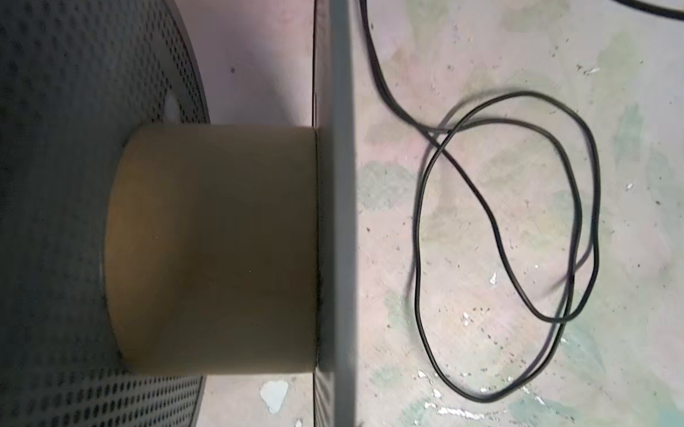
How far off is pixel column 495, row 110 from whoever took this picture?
11 in
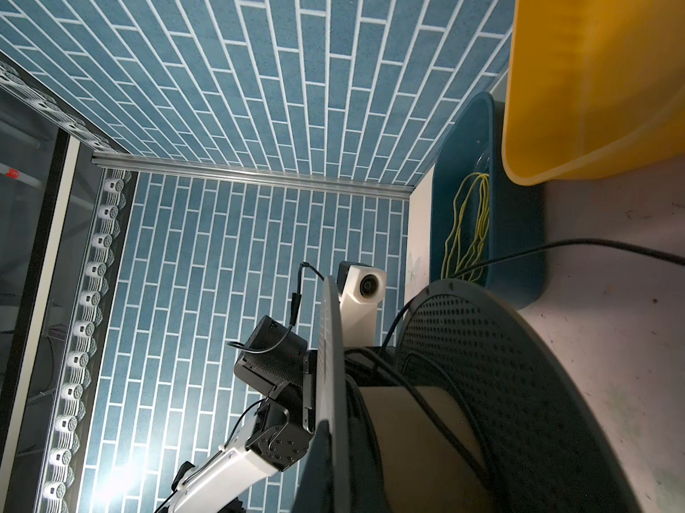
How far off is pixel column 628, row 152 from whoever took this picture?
7 in
